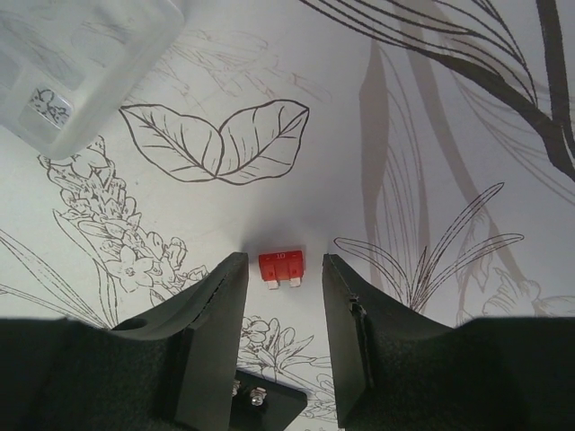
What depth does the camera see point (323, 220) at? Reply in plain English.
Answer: The distance from the camera to point (323, 220) is 14.6 centimetres.
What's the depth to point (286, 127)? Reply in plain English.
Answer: The camera is separated from point (286, 127) by 12.8 centimetres.
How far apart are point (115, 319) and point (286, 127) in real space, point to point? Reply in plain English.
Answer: Going straight from point (115, 319) to point (286, 127) covers 12.0 centimetres.
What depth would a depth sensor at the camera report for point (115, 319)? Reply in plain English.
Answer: The distance between the lens and point (115, 319) is 16.5 centimetres.
